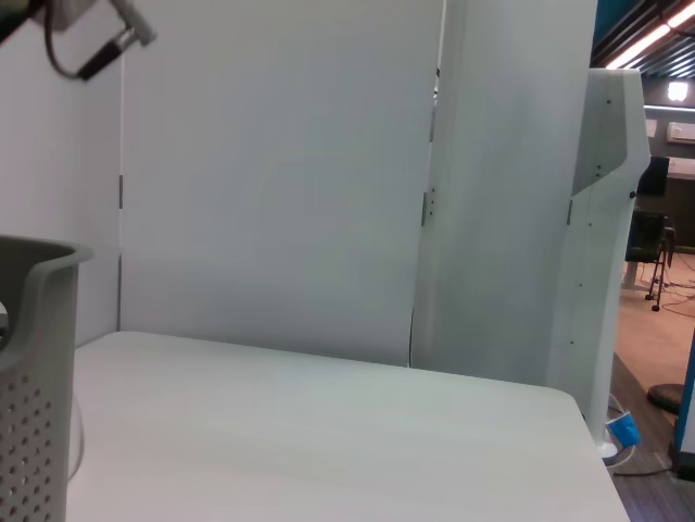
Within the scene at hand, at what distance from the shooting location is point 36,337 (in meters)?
0.303

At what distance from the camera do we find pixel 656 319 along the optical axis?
4561 mm

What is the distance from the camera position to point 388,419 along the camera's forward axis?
0.649 metres

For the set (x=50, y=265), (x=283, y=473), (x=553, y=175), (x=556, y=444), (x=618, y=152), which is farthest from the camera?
(x=618, y=152)

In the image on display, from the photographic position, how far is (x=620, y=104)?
167.5 cm

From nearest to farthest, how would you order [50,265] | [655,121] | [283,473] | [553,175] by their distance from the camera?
[50,265] < [283,473] < [553,175] < [655,121]

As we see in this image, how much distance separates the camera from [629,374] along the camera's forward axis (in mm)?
3296

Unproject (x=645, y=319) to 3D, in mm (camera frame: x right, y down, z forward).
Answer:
(2071, 366, 4534)

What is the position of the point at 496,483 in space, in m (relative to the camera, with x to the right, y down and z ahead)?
(0.126, 0.176, 0.538)

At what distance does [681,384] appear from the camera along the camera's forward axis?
3117 mm

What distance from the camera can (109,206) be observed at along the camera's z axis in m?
0.839

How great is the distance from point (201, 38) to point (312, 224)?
0.266 m

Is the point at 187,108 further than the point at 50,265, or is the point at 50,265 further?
the point at 187,108

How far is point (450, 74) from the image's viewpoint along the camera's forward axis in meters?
0.811

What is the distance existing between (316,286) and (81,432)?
371 mm

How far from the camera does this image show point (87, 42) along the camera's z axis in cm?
76.7

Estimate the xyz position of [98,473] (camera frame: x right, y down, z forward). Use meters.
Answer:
(-0.182, 0.157, 0.504)

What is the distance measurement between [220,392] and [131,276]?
27.2 centimetres

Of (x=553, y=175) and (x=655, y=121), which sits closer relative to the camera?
(x=553, y=175)

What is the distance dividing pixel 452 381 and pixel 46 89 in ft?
1.801

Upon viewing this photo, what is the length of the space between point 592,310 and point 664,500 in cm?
80.8

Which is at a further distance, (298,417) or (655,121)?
(655,121)

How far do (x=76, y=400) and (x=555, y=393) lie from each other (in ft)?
1.679
